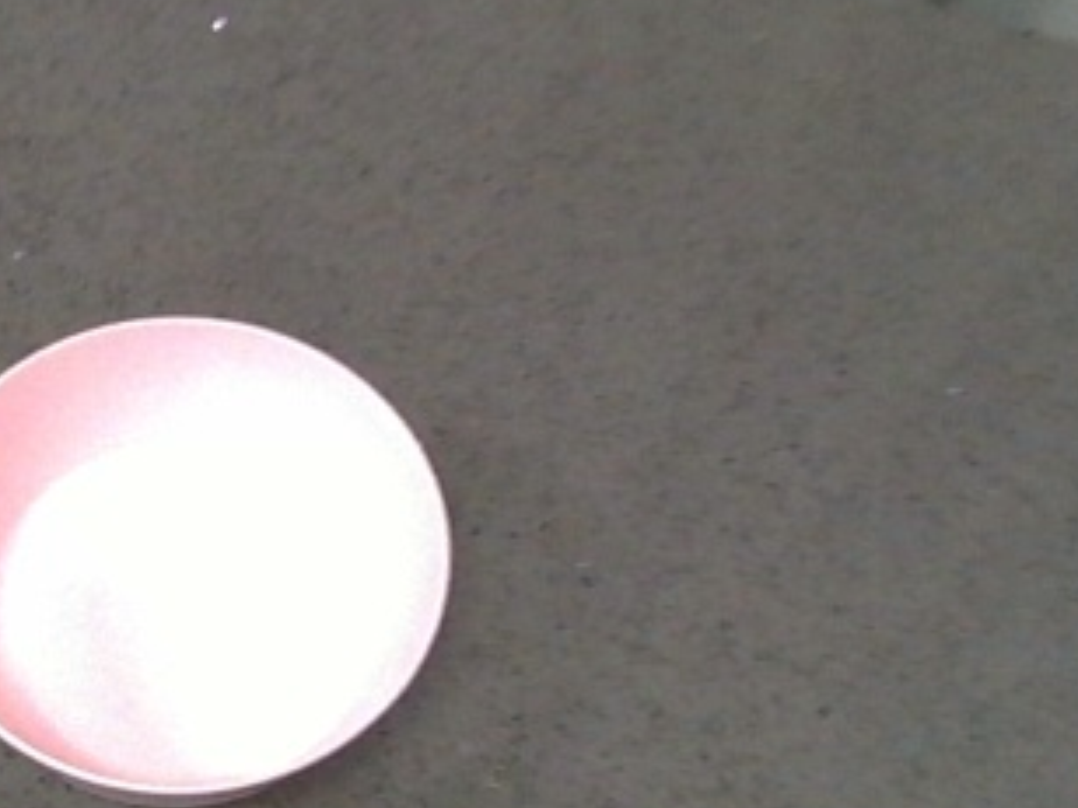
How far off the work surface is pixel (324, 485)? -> ~1.8 cm.
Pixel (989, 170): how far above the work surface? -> ~0.0 cm.
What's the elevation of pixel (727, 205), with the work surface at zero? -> ~0.0 cm.
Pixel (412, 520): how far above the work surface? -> ~3.6 cm.
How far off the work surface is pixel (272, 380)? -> ~3.5 cm.
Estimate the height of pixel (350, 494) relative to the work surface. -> ~2.2 cm.
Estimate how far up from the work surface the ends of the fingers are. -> ~23.6 cm.
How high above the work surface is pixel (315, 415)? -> ~3.2 cm.
